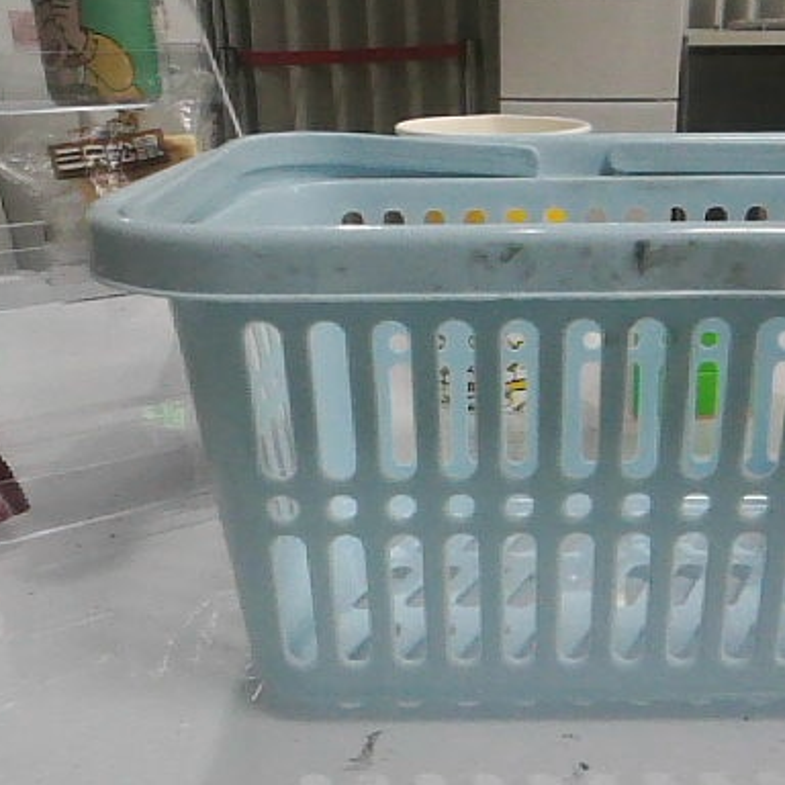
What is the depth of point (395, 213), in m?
0.475
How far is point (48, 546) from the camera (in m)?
0.493
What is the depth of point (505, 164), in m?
0.471
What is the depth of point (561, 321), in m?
0.295
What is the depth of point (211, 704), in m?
0.380
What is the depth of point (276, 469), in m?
0.320
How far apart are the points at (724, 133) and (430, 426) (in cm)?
24.7
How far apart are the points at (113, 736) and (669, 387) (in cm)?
23.3
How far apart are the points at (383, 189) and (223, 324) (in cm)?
19.8
